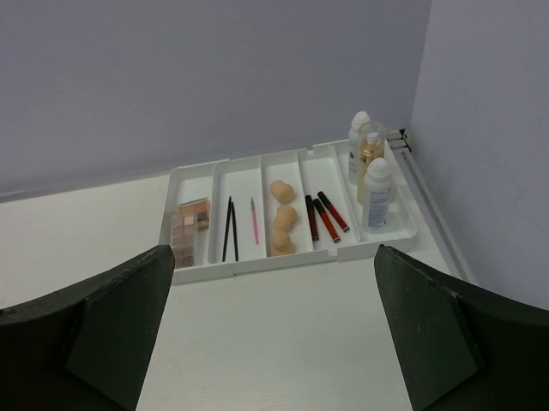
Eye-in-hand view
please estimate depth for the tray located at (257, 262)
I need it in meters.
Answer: 0.569 m or so.
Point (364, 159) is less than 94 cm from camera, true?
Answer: Yes.
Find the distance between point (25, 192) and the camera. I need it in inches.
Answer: That's 33.1 in.
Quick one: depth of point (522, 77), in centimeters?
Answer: The depth is 40.6 cm.
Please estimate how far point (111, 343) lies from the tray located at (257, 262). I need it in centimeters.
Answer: About 47.8 cm, straight-line.
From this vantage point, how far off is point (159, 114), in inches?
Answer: Point (159, 114) sits about 28.0 in away.
